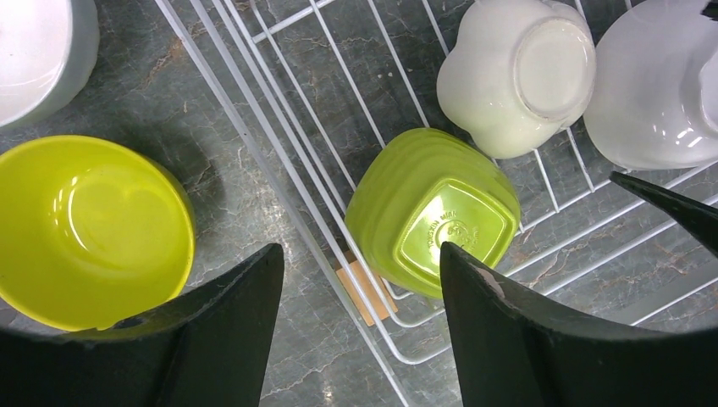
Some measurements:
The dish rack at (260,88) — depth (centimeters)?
Roughly 23.9 cm from the viewpoint.
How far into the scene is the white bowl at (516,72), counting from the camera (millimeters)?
189 mm from the camera.
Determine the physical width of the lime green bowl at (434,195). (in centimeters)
Close to 9.2 cm.
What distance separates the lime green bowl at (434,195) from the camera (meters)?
The depth is 0.191 m.
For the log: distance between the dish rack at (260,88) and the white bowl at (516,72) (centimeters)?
Somewhere around 15.6 cm.
